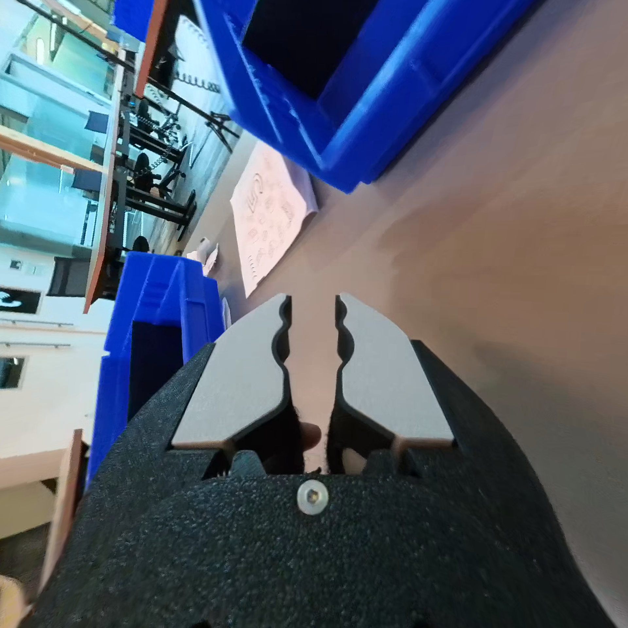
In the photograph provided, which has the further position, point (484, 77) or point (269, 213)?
point (269, 213)

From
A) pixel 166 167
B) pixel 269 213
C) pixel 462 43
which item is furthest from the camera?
pixel 166 167

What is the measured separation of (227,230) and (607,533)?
1.366 feet

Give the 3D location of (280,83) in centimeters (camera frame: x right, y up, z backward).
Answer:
(-2.7, 18.4, -21.1)

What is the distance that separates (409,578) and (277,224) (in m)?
0.27

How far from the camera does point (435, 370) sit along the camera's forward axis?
82 millimetres

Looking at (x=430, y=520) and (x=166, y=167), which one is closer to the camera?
(x=430, y=520)

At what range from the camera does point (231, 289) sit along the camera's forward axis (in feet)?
1.13

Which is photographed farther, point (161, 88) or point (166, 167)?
point (166, 167)

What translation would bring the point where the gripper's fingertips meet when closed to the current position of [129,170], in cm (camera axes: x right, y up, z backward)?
(-216.9, 167.3, -295.1)

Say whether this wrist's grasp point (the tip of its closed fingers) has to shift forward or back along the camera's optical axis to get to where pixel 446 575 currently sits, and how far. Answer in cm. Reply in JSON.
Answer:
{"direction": "back", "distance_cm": 10.4}

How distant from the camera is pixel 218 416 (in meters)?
0.07

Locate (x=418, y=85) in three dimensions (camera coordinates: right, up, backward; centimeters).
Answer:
(5.1, 11.1, -12.8)

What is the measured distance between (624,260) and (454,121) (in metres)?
0.11

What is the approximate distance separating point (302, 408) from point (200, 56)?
295.0cm

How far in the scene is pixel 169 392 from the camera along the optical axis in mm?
76

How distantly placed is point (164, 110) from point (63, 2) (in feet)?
10.97

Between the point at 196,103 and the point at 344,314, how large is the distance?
4397mm

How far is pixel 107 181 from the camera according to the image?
2.09 m

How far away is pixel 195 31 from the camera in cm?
187.0

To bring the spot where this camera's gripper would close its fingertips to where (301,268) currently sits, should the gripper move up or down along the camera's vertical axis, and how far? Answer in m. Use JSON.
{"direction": "up", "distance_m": 0.033}

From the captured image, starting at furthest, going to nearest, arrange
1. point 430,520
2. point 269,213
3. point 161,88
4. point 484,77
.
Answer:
point 161,88, point 269,213, point 484,77, point 430,520

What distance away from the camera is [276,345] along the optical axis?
0.09 m

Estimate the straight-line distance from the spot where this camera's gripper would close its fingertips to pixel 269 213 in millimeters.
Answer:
169

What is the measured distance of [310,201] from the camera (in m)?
0.23

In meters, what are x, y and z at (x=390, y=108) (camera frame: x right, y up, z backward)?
(0.038, 0.103, -0.132)

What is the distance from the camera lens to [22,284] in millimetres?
3919
